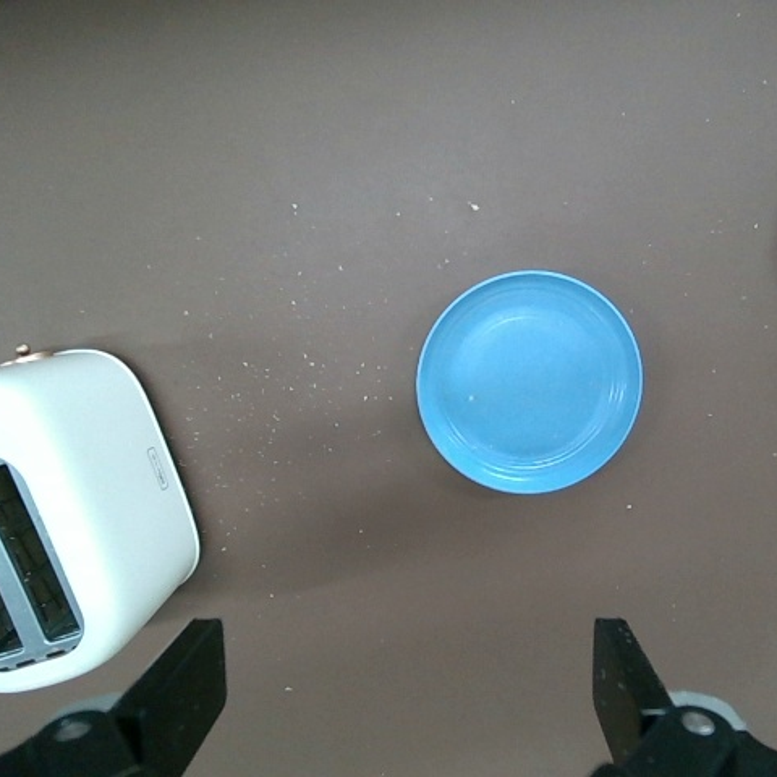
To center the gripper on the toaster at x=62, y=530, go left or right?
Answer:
left
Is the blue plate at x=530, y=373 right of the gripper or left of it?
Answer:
right
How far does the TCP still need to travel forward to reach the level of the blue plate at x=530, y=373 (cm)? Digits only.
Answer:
40.6
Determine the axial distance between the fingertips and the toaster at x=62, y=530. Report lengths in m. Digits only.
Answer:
0.245
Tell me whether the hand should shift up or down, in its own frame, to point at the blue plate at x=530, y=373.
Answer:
up
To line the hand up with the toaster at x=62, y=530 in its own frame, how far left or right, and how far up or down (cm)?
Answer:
left: 24.8 and down: 4.9
